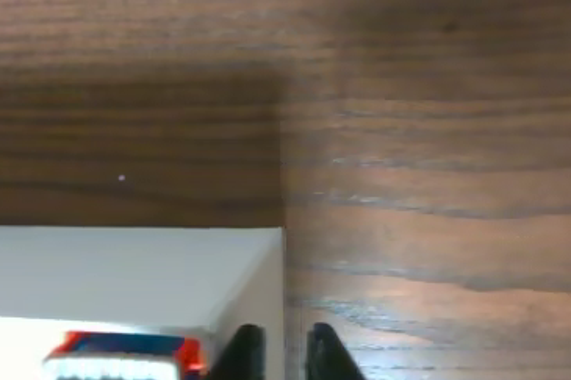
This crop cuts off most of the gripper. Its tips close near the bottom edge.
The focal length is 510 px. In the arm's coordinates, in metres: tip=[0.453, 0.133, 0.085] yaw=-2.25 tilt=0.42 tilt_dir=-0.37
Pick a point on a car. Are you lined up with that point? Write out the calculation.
Car: at (121, 377)
Where the gripper would land: (314, 265)
Offset right in the image ≈ -0.040 m
Offset up in the image ≈ -0.013 m
Image right, in the arm's axes = (cos(yaw), sin(yaw)) = (cos(-2.25), sin(-2.25)) = (-0.628, -0.778)
Image up, in the arm's axes = (-sin(yaw), cos(yaw)) = (0.778, -0.628)
Move = offset right × image right + offset up × image up = -0.040 × (-0.628, -0.778) + (-0.013) × (0.778, -0.628) = (0.015, 0.039) m
Target = tip + move = (0.453, 0.133) + (0.015, 0.039) = (0.468, 0.172) m
Length of the move = √(0.015² + 0.039²) = 0.042 m
Lined up (within 0.02 m)? 0.042 ≥ 0.02, so no
